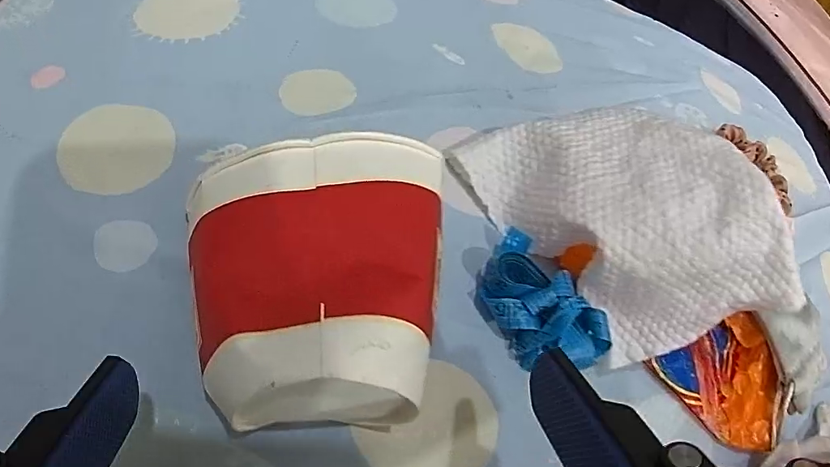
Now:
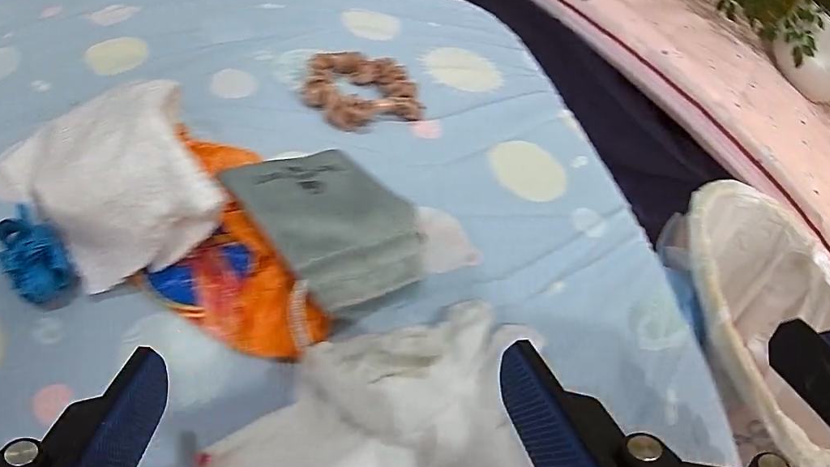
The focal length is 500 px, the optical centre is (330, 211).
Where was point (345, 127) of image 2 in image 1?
hidden
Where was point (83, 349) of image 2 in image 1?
hidden
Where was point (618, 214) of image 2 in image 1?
out of view
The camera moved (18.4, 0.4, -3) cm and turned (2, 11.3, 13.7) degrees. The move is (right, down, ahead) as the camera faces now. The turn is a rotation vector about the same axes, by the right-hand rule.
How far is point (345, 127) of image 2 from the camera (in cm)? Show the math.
Match in image 1: hidden, so can't triangulate
Depth ≈ 29.3 cm
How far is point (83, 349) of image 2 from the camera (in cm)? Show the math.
Match in image 1: hidden, so can't triangulate
Depth ≈ 18.8 cm
